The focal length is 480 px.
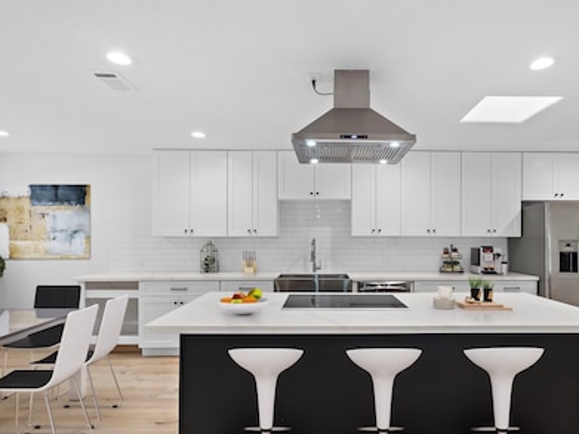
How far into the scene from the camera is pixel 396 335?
268 cm

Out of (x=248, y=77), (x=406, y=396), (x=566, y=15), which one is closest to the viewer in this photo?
(x=566, y=15)

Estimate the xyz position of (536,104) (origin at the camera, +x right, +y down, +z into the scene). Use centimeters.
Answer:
(204, -92, 384)

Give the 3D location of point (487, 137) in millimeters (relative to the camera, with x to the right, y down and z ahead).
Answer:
(2039, -817, 4812)

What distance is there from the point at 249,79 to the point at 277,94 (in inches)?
13.5

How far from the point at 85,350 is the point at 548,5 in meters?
3.32

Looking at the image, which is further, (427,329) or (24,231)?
(24,231)

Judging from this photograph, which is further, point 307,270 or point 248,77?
point 307,270

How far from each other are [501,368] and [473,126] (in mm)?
2698

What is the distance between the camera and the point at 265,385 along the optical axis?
2441 mm

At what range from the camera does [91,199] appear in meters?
6.21

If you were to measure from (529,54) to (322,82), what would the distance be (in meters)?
1.27

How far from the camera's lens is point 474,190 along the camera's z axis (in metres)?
5.50

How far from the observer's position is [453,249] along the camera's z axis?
5.83 metres

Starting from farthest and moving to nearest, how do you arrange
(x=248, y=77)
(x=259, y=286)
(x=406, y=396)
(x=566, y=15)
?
(x=259, y=286), (x=248, y=77), (x=406, y=396), (x=566, y=15)

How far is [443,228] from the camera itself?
5.50 m

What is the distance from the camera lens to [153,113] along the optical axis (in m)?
4.18

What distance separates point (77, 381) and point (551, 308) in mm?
3543

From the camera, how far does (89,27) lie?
8.32 feet

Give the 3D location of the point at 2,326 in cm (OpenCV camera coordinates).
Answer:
(-187, 72, 329)

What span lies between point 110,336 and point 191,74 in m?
1.99

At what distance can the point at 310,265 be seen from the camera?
19.4ft

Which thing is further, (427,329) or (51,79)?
(51,79)
